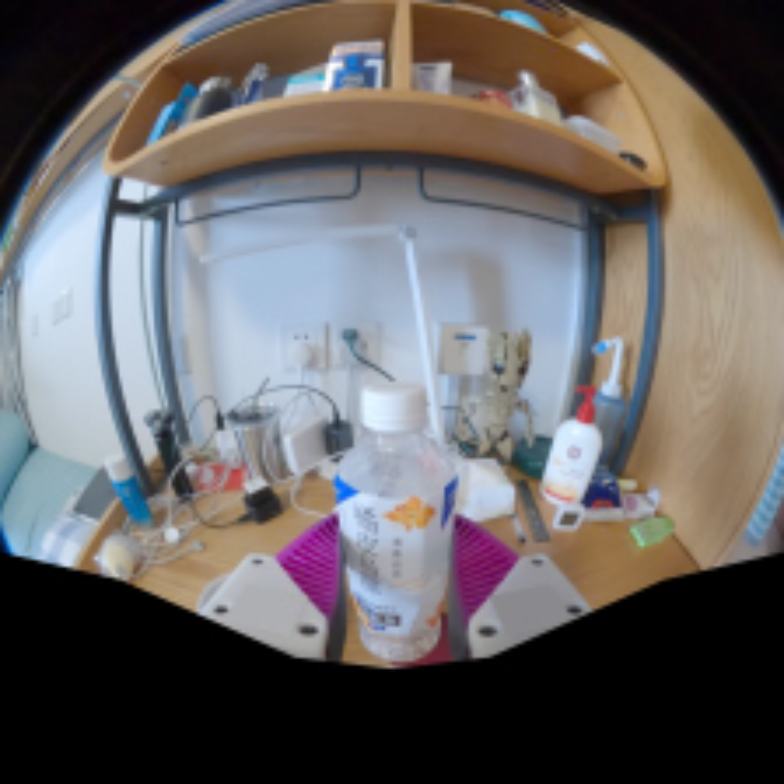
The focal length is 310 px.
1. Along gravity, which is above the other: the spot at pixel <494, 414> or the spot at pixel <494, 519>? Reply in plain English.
The one that's higher is the spot at pixel <494, 414>.
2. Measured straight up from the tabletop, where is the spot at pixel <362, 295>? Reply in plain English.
Relative to the tabletop, the height of the spot at pixel <362, 295> is 28.1 centimeters.
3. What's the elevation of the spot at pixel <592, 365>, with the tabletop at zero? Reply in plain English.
Measured up from the tabletop, the spot at pixel <592, 365> is at 16.8 centimeters.
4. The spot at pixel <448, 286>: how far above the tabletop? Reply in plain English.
The spot at pixel <448, 286> is 29.8 centimeters above the tabletop.
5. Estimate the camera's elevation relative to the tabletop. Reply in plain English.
The camera is 31.1 centimeters above the tabletop.
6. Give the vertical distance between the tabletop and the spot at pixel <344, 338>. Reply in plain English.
Relative to the tabletop, the height of the spot at pixel <344, 338> is 21.0 centimeters.
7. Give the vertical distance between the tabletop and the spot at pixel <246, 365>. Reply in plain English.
The spot at pixel <246, 365> is 16.5 centimeters above the tabletop.
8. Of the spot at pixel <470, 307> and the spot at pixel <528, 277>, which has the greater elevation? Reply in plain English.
The one that's higher is the spot at pixel <528, 277>.
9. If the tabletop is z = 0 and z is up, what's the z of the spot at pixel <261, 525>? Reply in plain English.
Measured up from the tabletop, the spot at pixel <261, 525> is at 0.0 centimeters.
